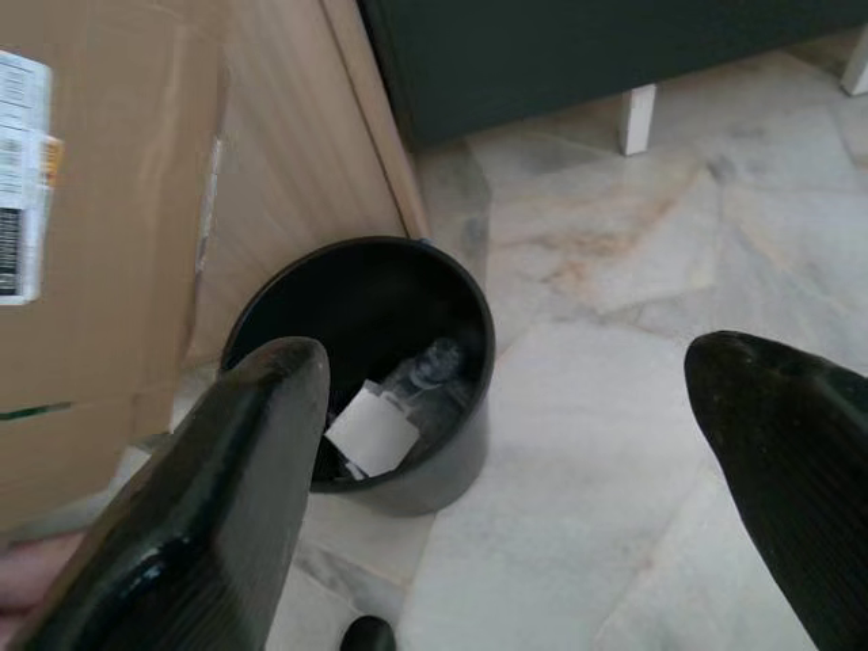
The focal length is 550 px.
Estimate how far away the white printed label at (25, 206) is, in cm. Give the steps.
Actual span ≈ 9.6 cm
Edges: (25, 60), (25, 303)
Span in the image = 303 - 60 = 243 px
Distance = focal length × actual span / span in the image = 550 × 9.6 / 243 = 21.7 cm
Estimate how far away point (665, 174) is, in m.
0.914
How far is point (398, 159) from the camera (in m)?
0.571
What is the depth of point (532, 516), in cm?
69.3
